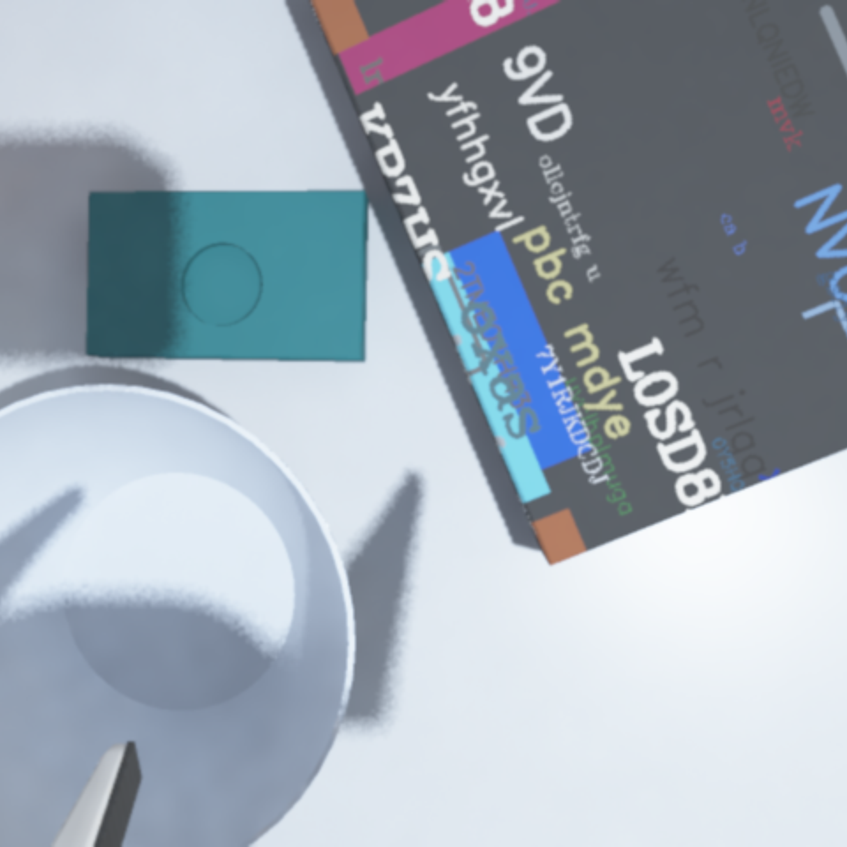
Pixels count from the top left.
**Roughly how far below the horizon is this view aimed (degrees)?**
88

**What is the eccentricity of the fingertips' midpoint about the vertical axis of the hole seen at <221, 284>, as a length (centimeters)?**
9.9

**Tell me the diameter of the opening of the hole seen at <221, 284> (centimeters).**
2.3

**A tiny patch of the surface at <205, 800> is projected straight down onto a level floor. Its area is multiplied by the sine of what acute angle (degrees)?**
23

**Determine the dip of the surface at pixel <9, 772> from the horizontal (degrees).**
69

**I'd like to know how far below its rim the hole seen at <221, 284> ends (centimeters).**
0.3

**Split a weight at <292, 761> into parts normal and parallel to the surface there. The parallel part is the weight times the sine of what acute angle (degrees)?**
71

